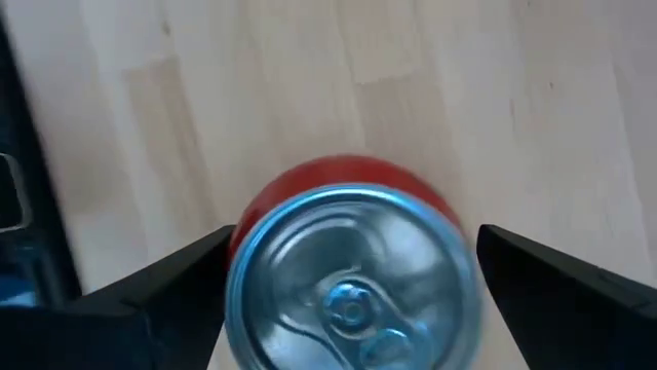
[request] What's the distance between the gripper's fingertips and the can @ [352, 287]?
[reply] Roughly 2.1cm.
